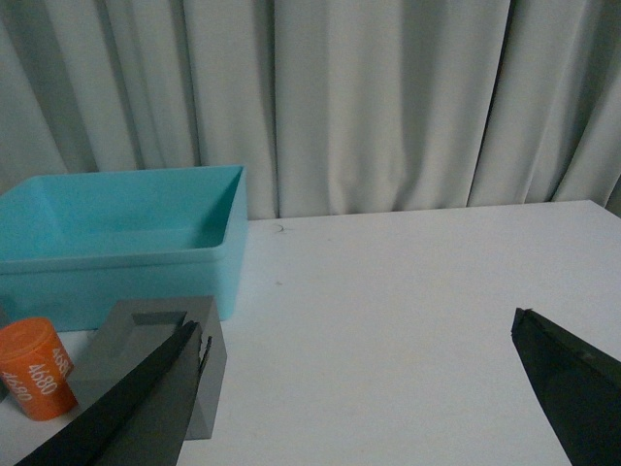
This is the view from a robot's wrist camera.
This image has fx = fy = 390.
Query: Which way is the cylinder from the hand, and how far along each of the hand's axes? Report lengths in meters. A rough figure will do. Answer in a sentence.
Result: Expressed in the hand's own frame, the displacement to the cylinder is 0.23 meters to the left, 0.17 meters down and 0.14 meters forward.
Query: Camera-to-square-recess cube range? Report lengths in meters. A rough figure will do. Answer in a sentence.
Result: The range from the camera to the square-recess cube is 0.30 meters.
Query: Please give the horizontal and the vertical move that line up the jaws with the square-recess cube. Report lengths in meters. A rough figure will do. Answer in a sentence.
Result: Aligning the claw with the square-recess cube in the gripper's own frame takes 0.16 meters to the left and 0.16 meters down.
